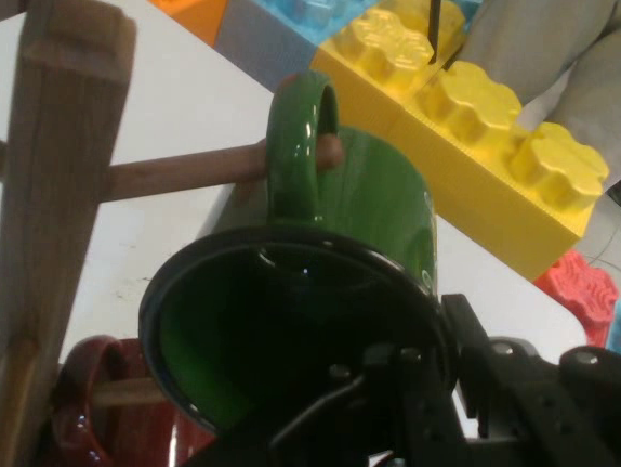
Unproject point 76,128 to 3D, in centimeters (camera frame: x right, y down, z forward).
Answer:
(-4.9, -2.2, 13.9)

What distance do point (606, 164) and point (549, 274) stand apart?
0.193 metres

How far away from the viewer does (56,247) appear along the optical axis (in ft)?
0.556

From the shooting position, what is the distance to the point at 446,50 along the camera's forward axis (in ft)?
3.498

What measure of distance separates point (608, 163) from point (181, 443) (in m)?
0.914

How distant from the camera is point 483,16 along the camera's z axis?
42.18 inches

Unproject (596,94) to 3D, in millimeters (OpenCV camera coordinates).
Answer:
(440, -214, 1007)

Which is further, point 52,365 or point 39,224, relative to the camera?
point 52,365

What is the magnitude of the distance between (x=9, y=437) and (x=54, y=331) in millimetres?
39

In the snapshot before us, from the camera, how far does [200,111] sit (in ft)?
1.981

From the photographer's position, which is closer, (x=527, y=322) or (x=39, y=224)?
(x=39, y=224)

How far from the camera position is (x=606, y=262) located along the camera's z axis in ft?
6.060

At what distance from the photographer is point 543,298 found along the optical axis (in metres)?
0.630

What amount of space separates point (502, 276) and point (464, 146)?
1.130 ft

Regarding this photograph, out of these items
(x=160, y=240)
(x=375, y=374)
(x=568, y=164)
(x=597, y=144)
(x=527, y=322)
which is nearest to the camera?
(x=375, y=374)

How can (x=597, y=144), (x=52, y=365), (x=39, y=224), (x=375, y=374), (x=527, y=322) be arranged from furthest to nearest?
(x=597, y=144)
(x=527, y=322)
(x=52, y=365)
(x=39, y=224)
(x=375, y=374)

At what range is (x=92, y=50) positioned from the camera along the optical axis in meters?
0.128

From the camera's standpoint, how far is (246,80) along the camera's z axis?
2.147ft

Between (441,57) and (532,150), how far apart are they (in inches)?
9.43

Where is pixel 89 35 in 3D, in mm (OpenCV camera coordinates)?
(-43, -39, 128)

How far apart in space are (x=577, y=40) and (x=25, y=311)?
1009 millimetres

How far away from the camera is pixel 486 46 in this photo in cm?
107.3

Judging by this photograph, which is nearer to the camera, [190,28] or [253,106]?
[253,106]
